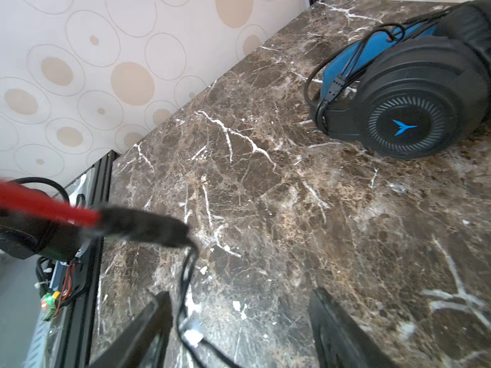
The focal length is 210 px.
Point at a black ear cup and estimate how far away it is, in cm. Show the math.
Pixel: (421, 97)
Edge pixels: (390, 47), (448, 145)
Size in pixels = √((448 − 390)² + (145 − 47)²) = 114 px
Real size ≈ 9.5 cm
Depth = focal length × real size ÷ size in pixels = 210 × 9.5 ÷ 114 = 17.5 cm
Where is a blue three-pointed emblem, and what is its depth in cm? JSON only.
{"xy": [402, 125], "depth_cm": 18.8}
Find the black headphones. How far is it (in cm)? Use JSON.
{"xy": [445, 74], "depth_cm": 15.5}
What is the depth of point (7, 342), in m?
0.36
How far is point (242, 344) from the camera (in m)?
0.20
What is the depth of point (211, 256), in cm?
27.1
